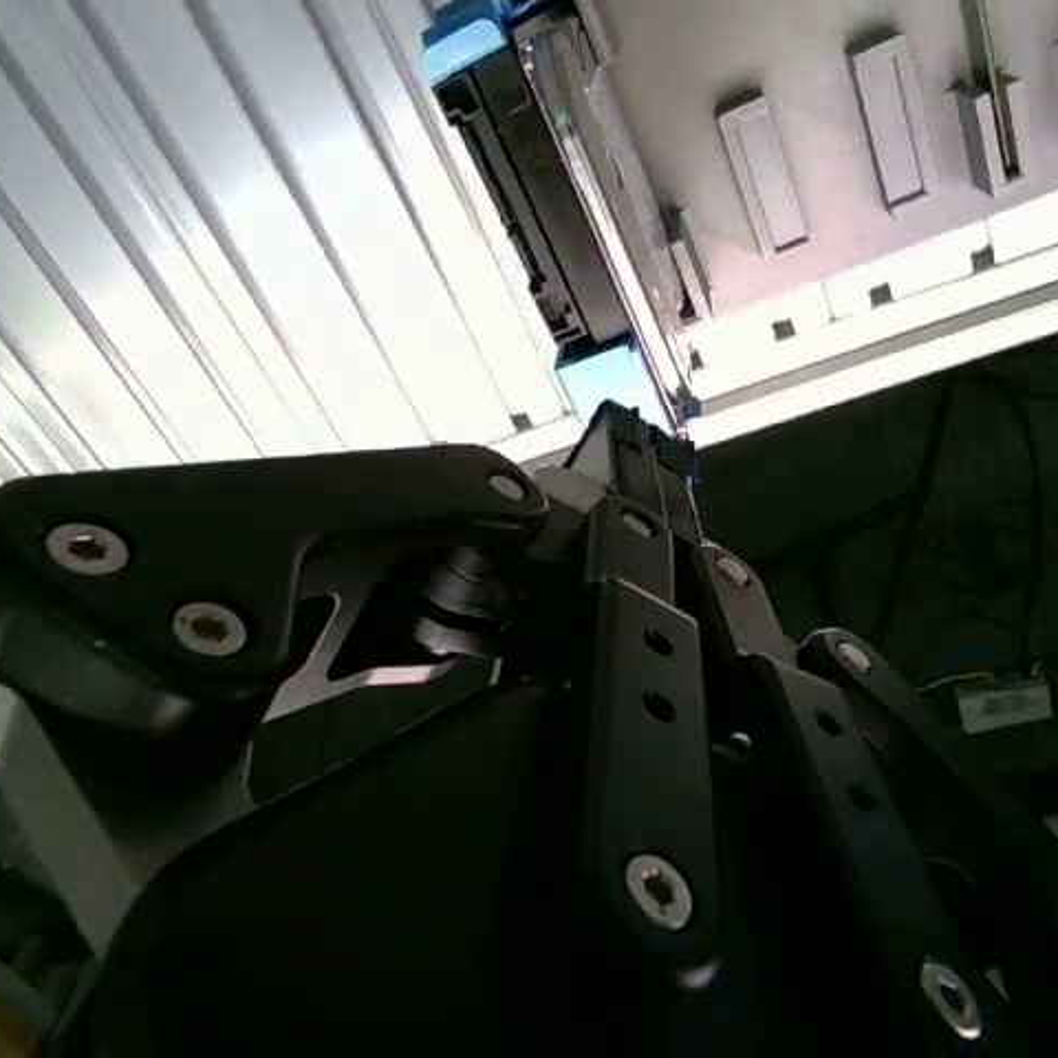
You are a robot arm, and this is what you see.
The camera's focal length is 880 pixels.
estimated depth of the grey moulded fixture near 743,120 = 11.8 in.
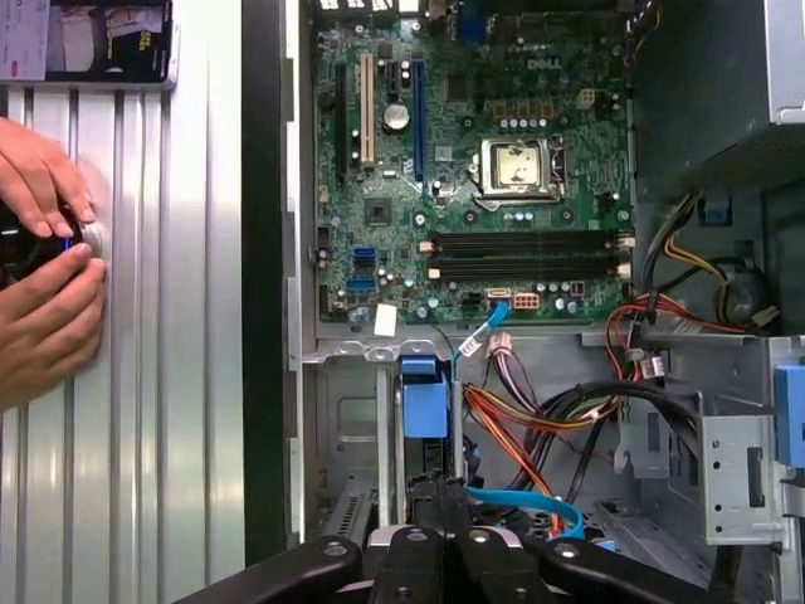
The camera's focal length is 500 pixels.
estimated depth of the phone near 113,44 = 16.1 in.
